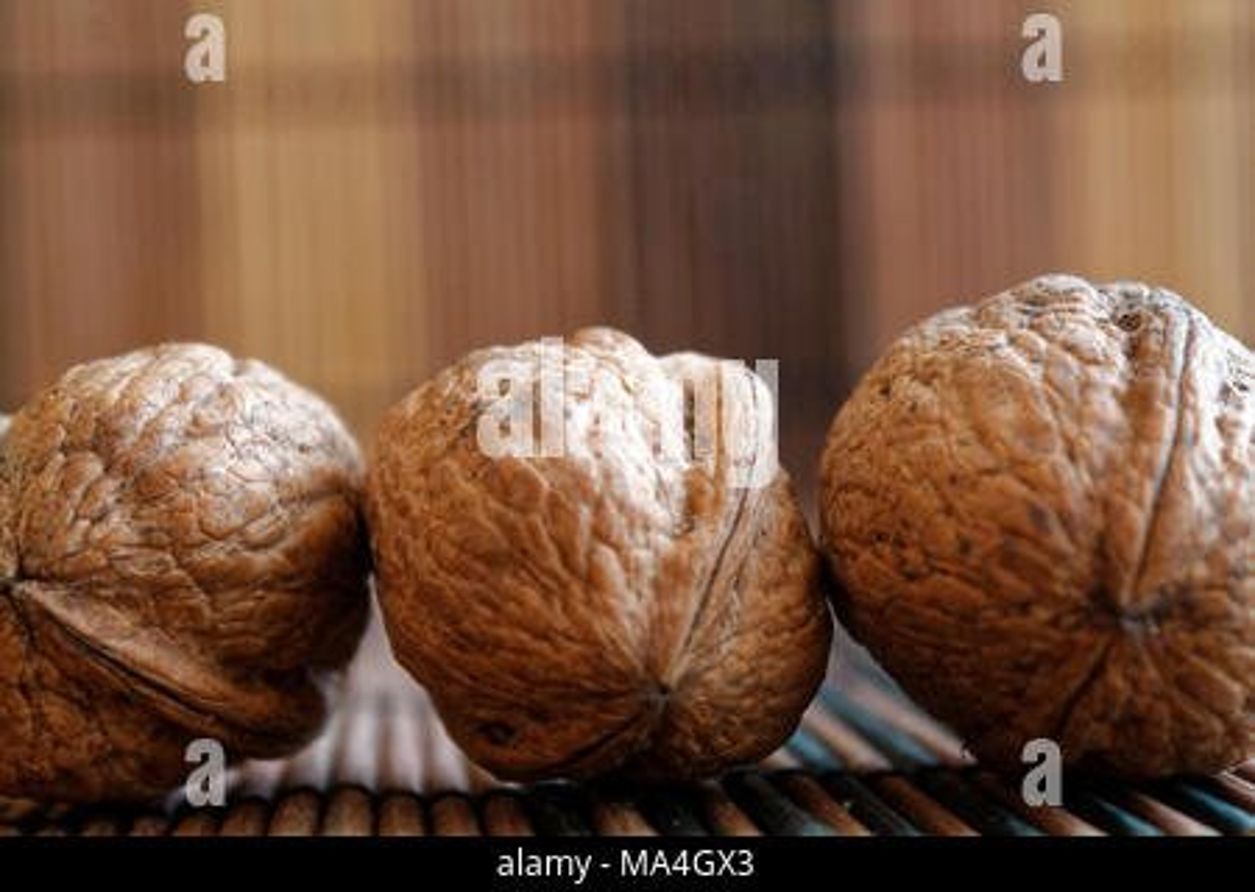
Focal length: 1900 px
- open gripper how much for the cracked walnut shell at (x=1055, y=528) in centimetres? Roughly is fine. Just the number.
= 4
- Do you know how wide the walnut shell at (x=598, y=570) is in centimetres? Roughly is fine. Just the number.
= 3
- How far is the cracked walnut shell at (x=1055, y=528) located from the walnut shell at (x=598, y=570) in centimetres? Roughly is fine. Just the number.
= 3
